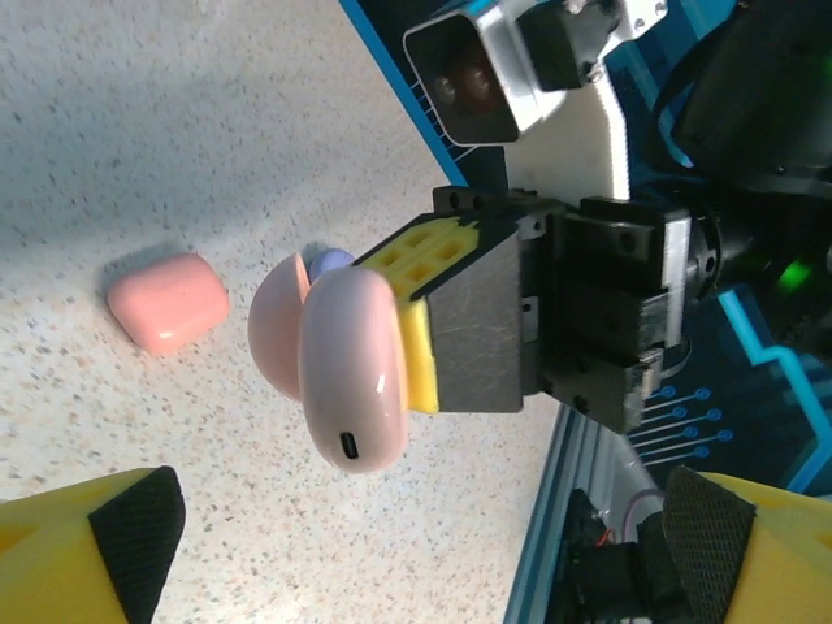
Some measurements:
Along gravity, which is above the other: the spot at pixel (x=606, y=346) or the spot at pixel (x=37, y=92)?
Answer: The spot at pixel (x=606, y=346).
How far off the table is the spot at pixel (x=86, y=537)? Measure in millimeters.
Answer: Around 170 millimeters.
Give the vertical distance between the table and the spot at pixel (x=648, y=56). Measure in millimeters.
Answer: Around 247 millimeters.
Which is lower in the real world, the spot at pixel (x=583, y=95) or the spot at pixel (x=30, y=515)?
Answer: The spot at pixel (x=30, y=515).
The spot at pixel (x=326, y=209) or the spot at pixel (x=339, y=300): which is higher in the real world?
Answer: The spot at pixel (x=339, y=300).
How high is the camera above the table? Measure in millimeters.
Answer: Around 255 millimeters.
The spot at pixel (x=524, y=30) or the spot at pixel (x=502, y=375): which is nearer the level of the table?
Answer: The spot at pixel (x=502, y=375).
